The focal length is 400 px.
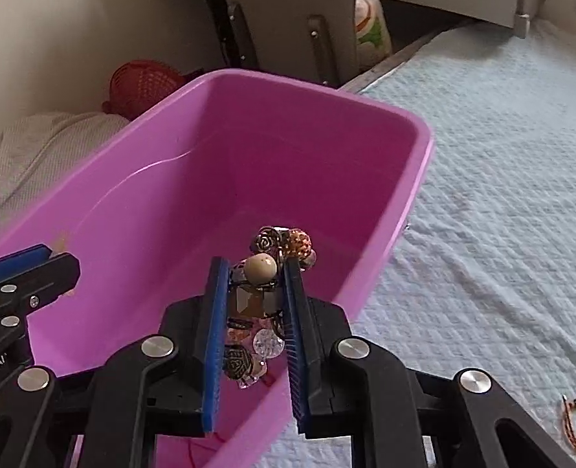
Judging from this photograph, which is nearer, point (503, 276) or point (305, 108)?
point (305, 108)

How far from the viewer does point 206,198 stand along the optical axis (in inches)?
18.21

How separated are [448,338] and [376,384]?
35.6cm

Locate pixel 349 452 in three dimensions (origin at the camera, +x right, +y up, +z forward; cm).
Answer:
(5.9, -19.8, 31.8)

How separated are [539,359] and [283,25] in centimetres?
82.5

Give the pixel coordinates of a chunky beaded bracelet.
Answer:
(261, 289)

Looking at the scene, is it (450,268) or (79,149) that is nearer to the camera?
(450,268)

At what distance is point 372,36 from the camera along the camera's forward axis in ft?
2.710

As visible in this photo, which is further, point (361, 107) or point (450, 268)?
point (450, 268)

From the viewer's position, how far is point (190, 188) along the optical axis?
1.429ft

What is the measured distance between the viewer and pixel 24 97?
0.929 metres

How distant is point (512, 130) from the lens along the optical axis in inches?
23.06

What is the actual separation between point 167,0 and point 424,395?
1.356 metres

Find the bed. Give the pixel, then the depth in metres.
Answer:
(575, 192), 0.483 metres

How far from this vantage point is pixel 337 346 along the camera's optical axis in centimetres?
8.2

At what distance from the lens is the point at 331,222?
456 millimetres

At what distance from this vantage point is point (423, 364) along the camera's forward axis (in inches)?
14.51

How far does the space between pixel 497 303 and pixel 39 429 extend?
0.441m

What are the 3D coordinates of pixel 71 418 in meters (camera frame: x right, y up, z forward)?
(-0.040, -0.038, 0.063)
